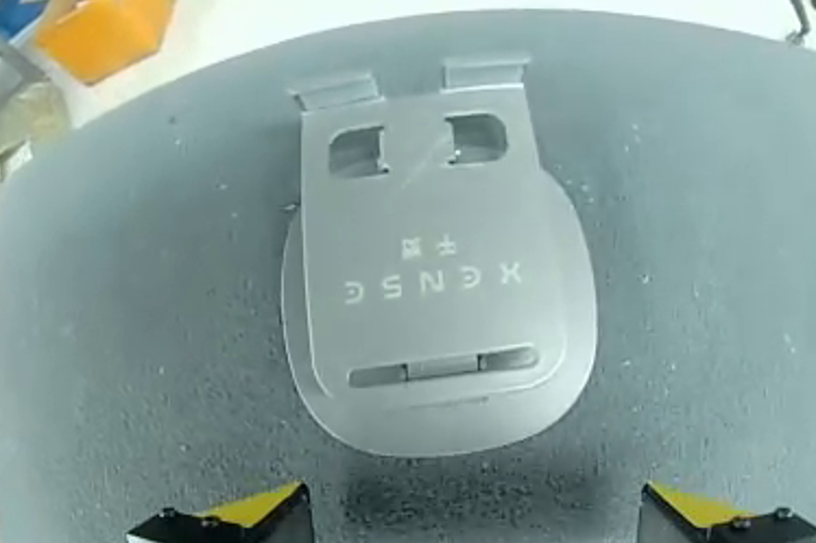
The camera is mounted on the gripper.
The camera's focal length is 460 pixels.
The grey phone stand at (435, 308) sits 10 centimeters from the camera.
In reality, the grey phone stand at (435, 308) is 9 centimeters wide.
